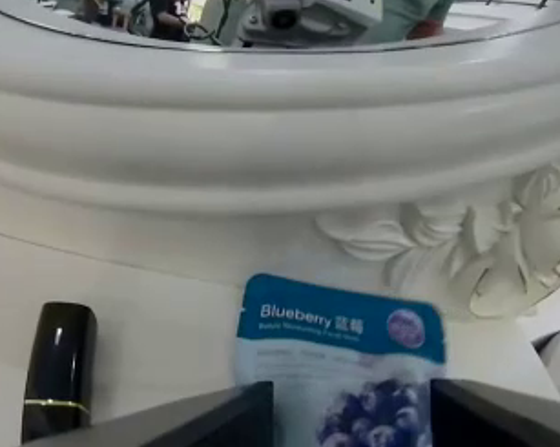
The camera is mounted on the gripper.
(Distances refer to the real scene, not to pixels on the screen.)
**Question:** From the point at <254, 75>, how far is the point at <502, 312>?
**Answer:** around 0.23 m

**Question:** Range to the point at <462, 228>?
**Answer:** around 0.12 m

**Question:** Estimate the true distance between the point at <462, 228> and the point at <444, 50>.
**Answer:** around 0.09 m

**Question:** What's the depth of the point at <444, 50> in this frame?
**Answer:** around 0.08 m

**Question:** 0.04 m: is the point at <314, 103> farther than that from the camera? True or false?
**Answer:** true

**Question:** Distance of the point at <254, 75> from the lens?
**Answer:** around 0.08 m

